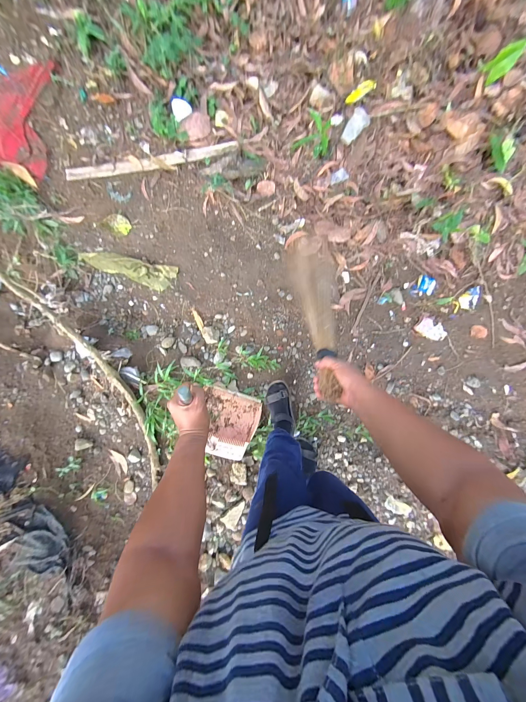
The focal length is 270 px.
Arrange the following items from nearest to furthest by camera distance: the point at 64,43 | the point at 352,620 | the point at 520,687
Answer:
the point at 520,687
the point at 352,620
the point at 64,43

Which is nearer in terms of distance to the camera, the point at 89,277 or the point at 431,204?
the point at 431,204

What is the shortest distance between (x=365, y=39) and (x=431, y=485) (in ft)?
5.525

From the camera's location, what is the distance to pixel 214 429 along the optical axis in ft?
3.705

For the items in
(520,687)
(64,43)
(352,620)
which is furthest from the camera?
(64,43)

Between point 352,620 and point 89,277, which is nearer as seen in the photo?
point 352,620

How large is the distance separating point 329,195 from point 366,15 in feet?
2.591

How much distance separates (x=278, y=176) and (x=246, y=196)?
0.159 meters

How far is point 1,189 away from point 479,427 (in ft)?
7.275

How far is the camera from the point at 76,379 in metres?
1.204

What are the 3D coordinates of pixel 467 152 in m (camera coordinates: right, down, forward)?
(0.814, -0.790, 1.067)

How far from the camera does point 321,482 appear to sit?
713 millimetres

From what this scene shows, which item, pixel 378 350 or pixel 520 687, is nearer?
pixel 520 687

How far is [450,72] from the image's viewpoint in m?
1.108

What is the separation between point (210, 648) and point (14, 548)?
1.385m

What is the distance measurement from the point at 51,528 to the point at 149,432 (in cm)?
52.3

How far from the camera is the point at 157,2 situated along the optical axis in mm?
1045

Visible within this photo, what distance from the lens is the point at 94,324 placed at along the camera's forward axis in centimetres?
126.5

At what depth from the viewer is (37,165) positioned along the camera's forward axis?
108.1 centimetres

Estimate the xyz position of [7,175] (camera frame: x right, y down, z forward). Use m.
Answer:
(-1.023, -0.703, 1.073)

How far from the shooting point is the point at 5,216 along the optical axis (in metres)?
1.122

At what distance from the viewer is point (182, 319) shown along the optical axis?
123.3 centimetres

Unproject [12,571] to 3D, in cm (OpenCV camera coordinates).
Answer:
(-97.2, 85.4, 103.8)
